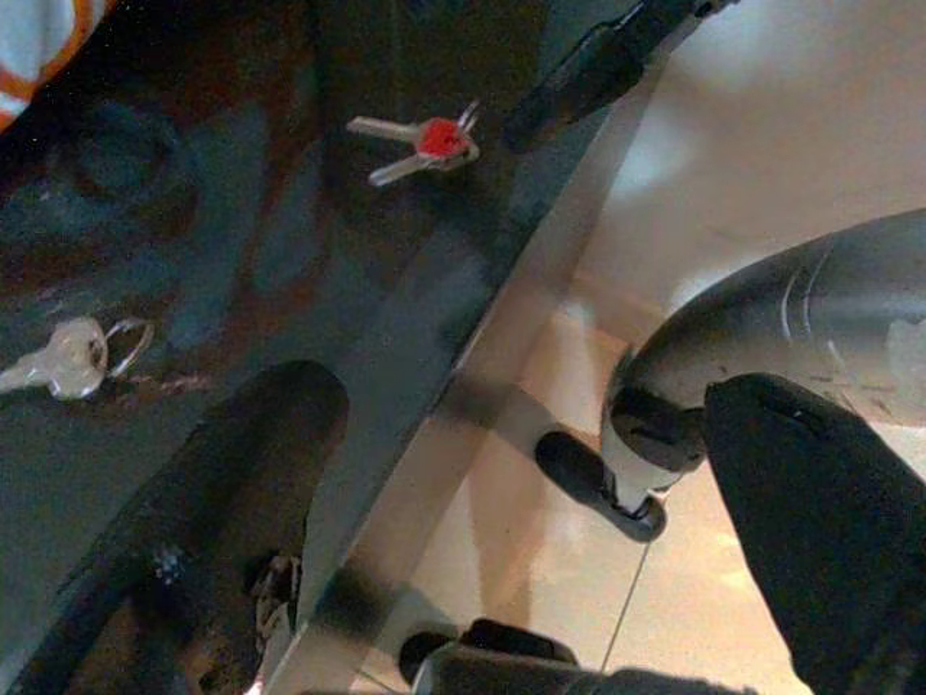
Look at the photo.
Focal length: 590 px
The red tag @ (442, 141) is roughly 1.9cm across.
